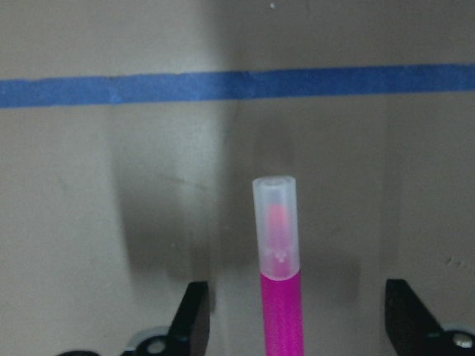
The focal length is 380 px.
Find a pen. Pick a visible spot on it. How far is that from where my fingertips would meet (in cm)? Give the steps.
Where the fingertips would meet: at (295, 296), depth ~ 16.0 cm
Pen: at (274, 191), depth ~ 14.0 cm
Forward = object depth - fingertip depth = 14.0 - 16.0 = -2.0 cm
Right of the fingertips ~ -0.9 cm
Down from the fingertips ~ -4.6 cm
Total distance = sqrt(forward**2 + right**2 + down**2) = sqrt((-2.0)**2 + (-0.9)**2 + (-4.6)**2) = 5.1 cm
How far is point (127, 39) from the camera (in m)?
0.133
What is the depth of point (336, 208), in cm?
14.9
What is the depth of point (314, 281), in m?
0.156
